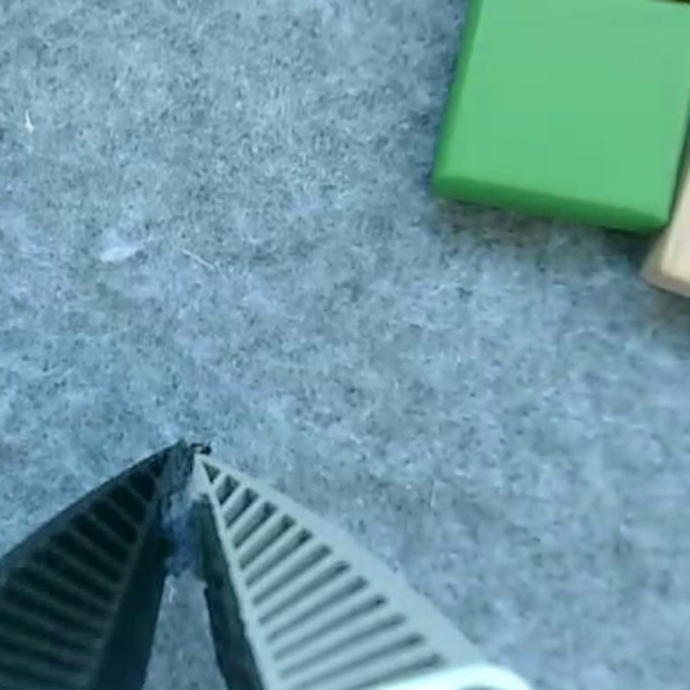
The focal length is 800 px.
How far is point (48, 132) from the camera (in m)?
0.141
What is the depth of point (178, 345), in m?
0.135
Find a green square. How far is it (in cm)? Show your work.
Pixel: (577, 77)
Edge pixels: (456, 80), (687, 122)
Span in the image = √((687 - 456)² + (122 - 80)²) = 235 px
Physical span ≈ 3.4 cm
Depth = focal length × physical span / span in the image = 800 × 3.4 / 235 = 11.6 cm
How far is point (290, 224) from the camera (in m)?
0.134
